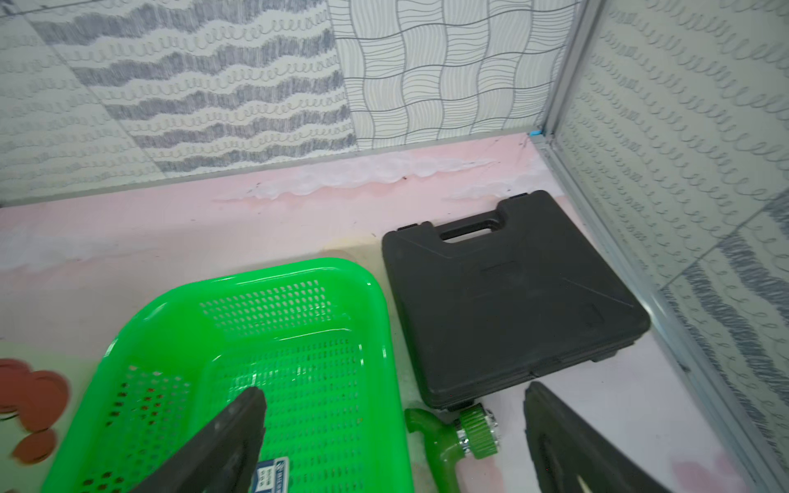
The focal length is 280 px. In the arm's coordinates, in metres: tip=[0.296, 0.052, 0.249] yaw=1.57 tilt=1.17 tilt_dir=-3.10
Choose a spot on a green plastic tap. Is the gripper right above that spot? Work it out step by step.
Green plastic tap: at (467, 437)
Where the gripper would land: (416, 457)
Error right in the picture: about 0.047 m
Error up in the picture: about 0.011 m
Picture right, in the arm's axes = (cos(yaw), sin(yaw)) = (cos(1.57), sin(1.57)) = (0.001, 1.000)
Picture up, in the arm's axes = (-sin(yaw), cos(yaw)) = (-1.000, 0.001)
Move = error right * picture right + error up * picture up = 0.047 * (0.001, 1.000) + 0.011 * (-1.000, 0.001) = (-0.011, 0.047) m
New position = tip + move = (0.296, 0.052) + (-0.011, 0.047) = (0.285, 0.099) m
Length of the move = sqrt((-0.011)^2 + 0.047^2) = 0.048 m
Lined up (within 0.02 m)? 0.048 >= 0.02, so no
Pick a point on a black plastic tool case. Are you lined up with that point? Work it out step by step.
Black plastic tool case: at (516, 305)
Where the gripper would land: (416, 457)
Error right in the picture: about 0.109 m
Error up in the picture: about 0.111 m
Picture right, in the arm's axes = (cos(yaw), sin(yaw)) = (cos(1.57), sin(1.57)) = (0.001, 1.000)
Picture up, in the arm's axes = (-sin(yaw), cos(yaw)) = (-1.000, 0.001)
Move = error right * picture right + error up * picture up = 0.109 * (0.001, 1.000) + 0.111 * (-1.000, 0.001) = (-0.111, 0.109) m
New position = tip + move = (0.296, 0.052) + (-0.111, 0.109) = (0.185, 0.161) m
Length of the move = sqrt((-0.111)^2 + 0.109^2) = 0.156 m
Lined up (within 0.02 m)? 0.156 >= 0.02, so no
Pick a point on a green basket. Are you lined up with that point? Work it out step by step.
Green basket: at (286, 329)
Where the gripper would land: (416, 457)
Error right in the picture: about -0.152 m
Error up in the picture: about 0.116 m
Picture right, in the arm's axes = (cos(yaw), sin(yaw)) = (cos(1.57), sin(1.57)) = (0.001, 1.000)
Picture up, in the arm's axes = (-sin(yaw), cos(yaw)) = (-1.000, 0.001)
Move = error right * picture right + error up * picture up = -0.152 * (0.001, 1.000) + 0.116 * (-1.000, 0.001) = (-0.116, -0.152) m
New position = tip + move = (0.296, 0.052) + (-0.116, -0.152) = (0.180, -0.100) m
Length of the move = sqrt((-0.116)^2 + (-0.152)^2) = 0.191 m
Lined up (within 0.02 m)? 0.191 >= 0.02, so no
